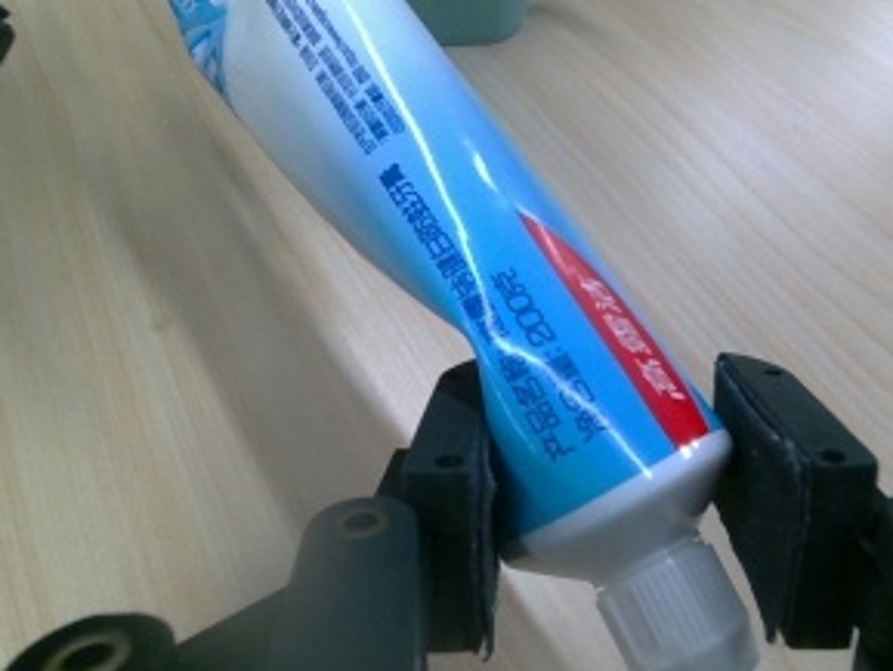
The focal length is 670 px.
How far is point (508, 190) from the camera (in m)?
0.093
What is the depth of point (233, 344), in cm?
20.2
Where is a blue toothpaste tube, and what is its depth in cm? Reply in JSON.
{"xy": [335, 75], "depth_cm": 9.4}
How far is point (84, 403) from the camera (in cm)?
18.5
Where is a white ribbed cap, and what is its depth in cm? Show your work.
Location: (672, 607)
Endpoints: (625, 656), (736, 601)
Size in pixels = √((736 - 625)² + (656 - 601)²) = 124 px
True size ≈ 1.6 cm
Depth = focal length × true size / size in pixels = 670 × 1.6 / 124 = 8.6 cm
